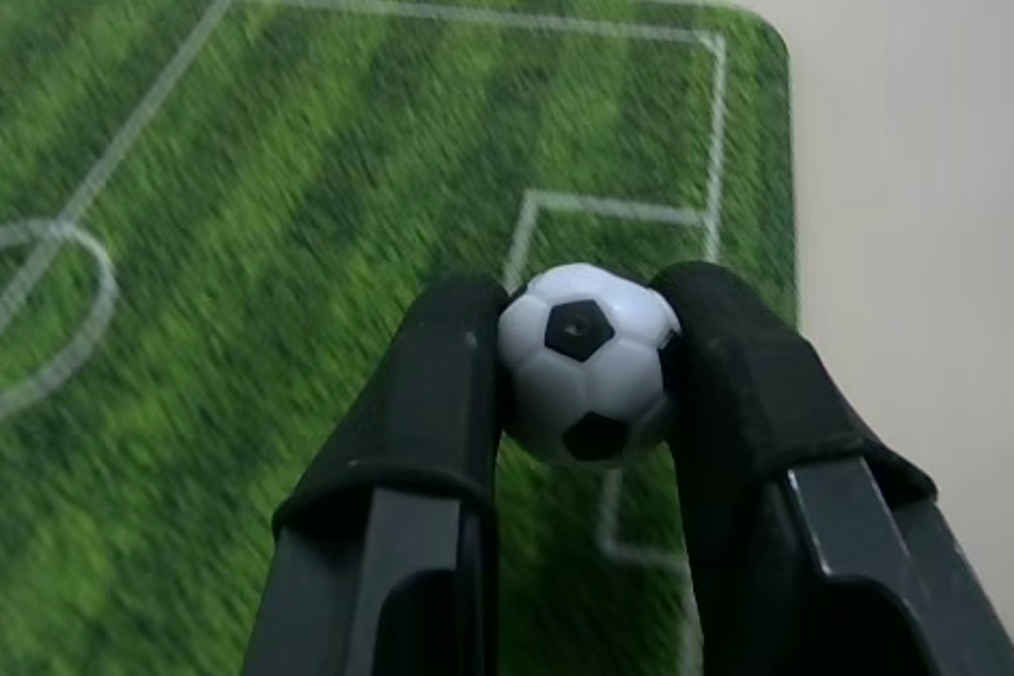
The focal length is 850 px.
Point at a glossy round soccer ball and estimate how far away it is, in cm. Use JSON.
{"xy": [588, 336], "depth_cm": 8.5}
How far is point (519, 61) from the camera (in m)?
0.180
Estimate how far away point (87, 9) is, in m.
0.189
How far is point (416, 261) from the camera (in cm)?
14.6
